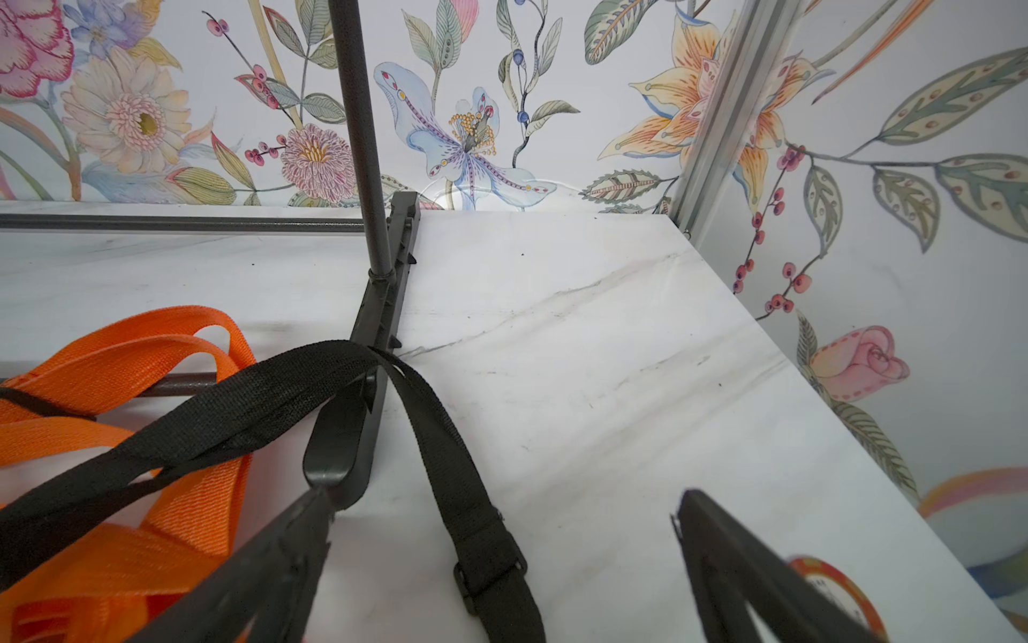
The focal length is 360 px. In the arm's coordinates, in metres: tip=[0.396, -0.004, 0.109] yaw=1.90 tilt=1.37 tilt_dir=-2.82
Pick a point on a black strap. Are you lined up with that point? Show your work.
Black strap: pixel (445, 473)
Where the gripper would land, going straight down: (491, 620)
Gap right in the picture ≈ -0.026 m
Gap up in the picture ≈ 0.054 m
Picture right, in the arm's axes = (cos(yaw), sin(yaw)) = (cos(1.90), sin(1.90)) = (-0.323, 0.946)
Picture up, in the arm's axes = (-sin(yaw), cos(yaw)) = (-0.946, -0.323)
Move = gap right × picture right + gap up × picture up = -0.026 × (-0.323, 0.946) + 0.054 × (-0.946, -0.323) = (-0.043, -0.042) m
Goal = tip + move = (0.396, -0.004) + (-0.043, -0.042) = (0.353, -0.046) m
Distance to move = √((-0.043)² + (-0.042)²) = 0.060 m
Lined up (within 0.02 m)? 0.060 ≥ 0.02, so no
